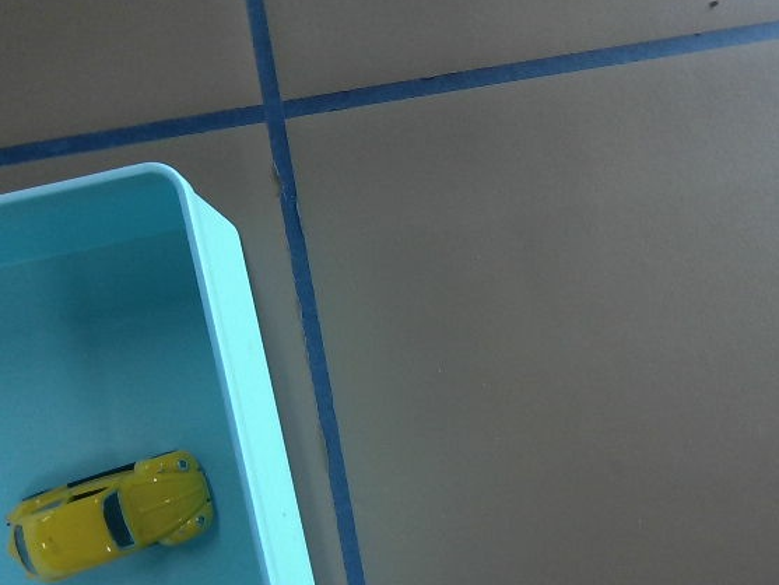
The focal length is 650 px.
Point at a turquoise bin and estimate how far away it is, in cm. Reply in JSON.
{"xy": [132, 361], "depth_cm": 36.8}
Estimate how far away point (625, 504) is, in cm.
38.1
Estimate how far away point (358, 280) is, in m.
0.373
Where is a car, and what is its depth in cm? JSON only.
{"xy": [94, 519], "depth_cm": 33.4}
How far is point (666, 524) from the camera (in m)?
0.382
